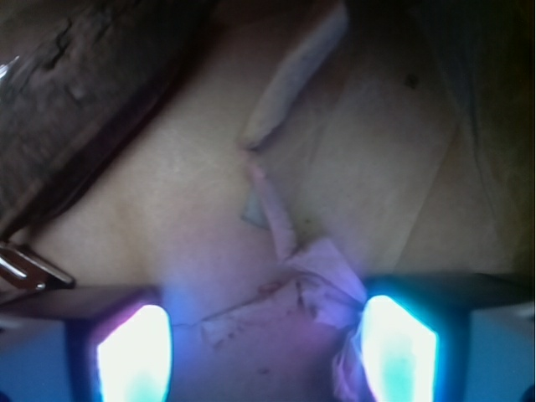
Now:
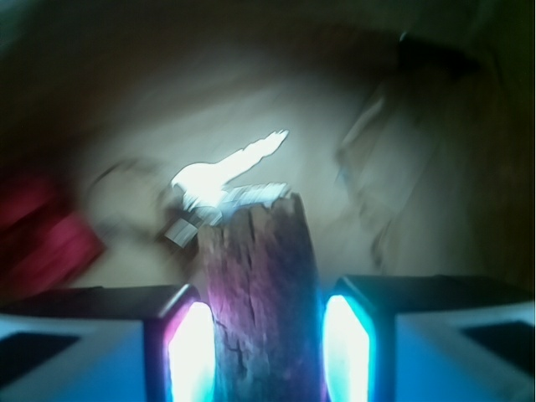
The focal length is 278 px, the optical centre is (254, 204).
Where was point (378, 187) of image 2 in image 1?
[329, 220]
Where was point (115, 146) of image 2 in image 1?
out of view
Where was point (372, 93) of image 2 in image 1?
[302, 15]
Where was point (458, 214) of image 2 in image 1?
[489, 265]
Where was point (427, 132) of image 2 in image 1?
[424, 96]
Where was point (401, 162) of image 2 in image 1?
[374, 164]
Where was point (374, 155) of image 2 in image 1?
[316, 150]
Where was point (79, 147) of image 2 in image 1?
out of view
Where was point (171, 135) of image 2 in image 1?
out of view
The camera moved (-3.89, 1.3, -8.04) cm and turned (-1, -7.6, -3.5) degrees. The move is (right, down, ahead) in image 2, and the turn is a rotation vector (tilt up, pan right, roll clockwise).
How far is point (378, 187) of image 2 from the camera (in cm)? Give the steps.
Match in image 1: (329, 220)
Lens distortion: small
With the camera's turn undone = (329, 220) rotated by (1, 7.6, 3.5) degrees = (369, 222)
Disparity in y = 222 - 187 = 35 px
Pixels from centre = 222 - 204 = 18 px
Depth = (focal length * move down - pixels from centre * move ahead) / disparity = (278 * 1.3 - 18 * (-8.04)) / 35 = (361.4 - (-144.72)) / 35 = 506.12 / 35 = 14.5 cm
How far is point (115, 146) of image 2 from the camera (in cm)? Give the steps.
Match in image 1: out of view, so can't triangulate
Depth by eye: about 14.6 cm
